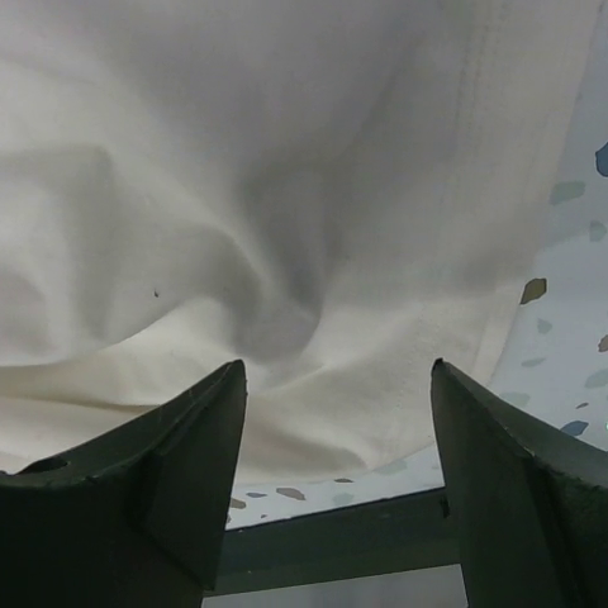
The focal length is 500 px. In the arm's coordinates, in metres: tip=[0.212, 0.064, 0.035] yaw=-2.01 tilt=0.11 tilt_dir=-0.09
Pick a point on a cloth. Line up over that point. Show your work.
Cloth: at (177, 186)
Where the gripper would land: (341, 302)
Error right in the picture ≈ -0.045 m
Error up in the picture ≈ 0.045 m
Picture right, in the arm's axes = (cos(yaw), sin(yaw)) = (cos(-2.01), sin(-2.01)) = (-0.425, -0.905)
Picture up, in the arm's axes = (-sin(yaw), cos(yaw)) = (0.905, -0.425)
Move = error right · picture right + error up · picture up = -0.045 · (-0.425, -0.905) + 0.045 · (0.905, -0.425) = (0.060, 0.022) m
New position = tip + move = (0.212, 0.064) + (0.060, 0.022) = (0.272, 0.086) m
Distance to move = √(0.060² + 0.022²) = 0.064 m
Lined up before moving (within 0.02 m)? 0.064 ≥ 0.02, so no
